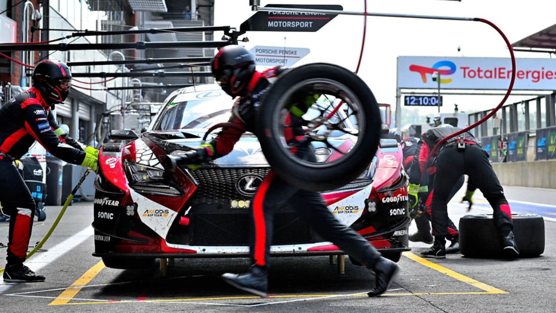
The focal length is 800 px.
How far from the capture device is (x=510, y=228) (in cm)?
750

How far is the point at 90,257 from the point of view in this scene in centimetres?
792

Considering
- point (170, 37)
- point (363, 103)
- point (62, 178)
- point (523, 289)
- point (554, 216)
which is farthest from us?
point (170, 37)

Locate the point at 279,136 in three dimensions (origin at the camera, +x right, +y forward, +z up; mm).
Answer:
(10, 4214, 107)

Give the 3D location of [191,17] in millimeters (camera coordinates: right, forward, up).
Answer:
(-5161, 47455, 8227)

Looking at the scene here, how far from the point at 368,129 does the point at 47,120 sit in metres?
3.16

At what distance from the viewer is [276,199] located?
450cm

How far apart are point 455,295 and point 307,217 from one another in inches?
53.1

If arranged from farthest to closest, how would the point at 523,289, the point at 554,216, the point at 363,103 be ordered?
the point at 554,216 → the point at 523,289 → the point at 363,103

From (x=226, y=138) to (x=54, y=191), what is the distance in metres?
13.3

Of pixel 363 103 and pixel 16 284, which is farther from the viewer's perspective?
pixel 16 284

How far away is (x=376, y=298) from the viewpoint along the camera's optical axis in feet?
17.2

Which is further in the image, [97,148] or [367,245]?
[97,148]

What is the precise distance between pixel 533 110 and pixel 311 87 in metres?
33.4

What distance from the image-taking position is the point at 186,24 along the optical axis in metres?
45.7

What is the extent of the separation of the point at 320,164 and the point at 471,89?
5539 cm

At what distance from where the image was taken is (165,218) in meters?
5.48

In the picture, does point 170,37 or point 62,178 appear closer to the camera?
point 62,178

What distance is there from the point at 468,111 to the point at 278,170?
61.1 meters

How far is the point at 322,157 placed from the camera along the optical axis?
4.64 meters

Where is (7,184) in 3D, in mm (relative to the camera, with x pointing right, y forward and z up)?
(-2166, 6392, -226)

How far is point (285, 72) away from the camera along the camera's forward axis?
424 cm

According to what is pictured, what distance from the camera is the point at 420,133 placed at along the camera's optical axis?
16252 mm
